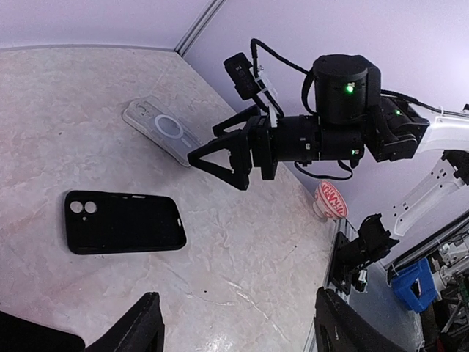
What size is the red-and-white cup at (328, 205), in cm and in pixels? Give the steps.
Real size: about 9.4 cm
Edge pixels: (318, 185), (335, 219)
Size in pixels = sqrt((335 - 318)^2 + (219 - 185)^2) = 38 px
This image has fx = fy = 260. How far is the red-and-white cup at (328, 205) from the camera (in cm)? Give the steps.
Depth = focal length * real size / size in pixels = 260 * 9.4 / 38 = 64.3 cm
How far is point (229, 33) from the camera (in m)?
0.724
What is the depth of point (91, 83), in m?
0.397
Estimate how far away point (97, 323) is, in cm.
19.6
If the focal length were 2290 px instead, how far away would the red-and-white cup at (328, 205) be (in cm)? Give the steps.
Depth = focal length * real size / size in pixels = 2290 * 9.4 / 38 = 566.5 cm
